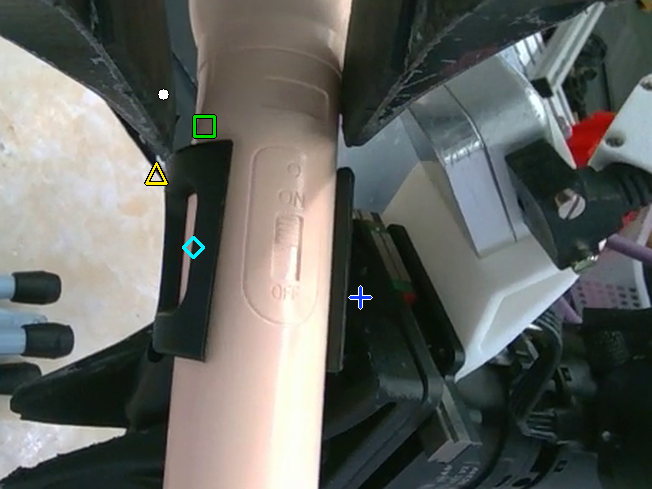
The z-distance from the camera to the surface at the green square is 13.1 centimetres.
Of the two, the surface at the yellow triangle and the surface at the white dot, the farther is the surface at the yellow triangle.
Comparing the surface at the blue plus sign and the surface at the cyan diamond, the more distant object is the surface at the blue plus sign.
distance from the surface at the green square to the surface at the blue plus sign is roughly 5.8 centimetres
